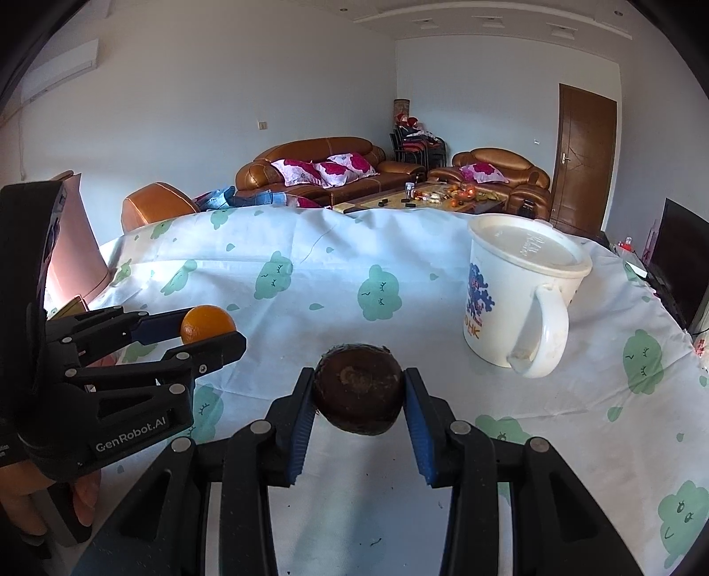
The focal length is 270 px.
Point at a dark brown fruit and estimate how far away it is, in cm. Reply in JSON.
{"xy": [358, 395], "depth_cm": 10.1}
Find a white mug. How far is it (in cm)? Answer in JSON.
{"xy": [519, 301], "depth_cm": 15.0}
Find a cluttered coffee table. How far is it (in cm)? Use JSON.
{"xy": [426, 197], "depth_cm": 172.9}
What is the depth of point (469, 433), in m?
0.072
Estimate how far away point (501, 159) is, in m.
2.774
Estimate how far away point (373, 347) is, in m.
0.118
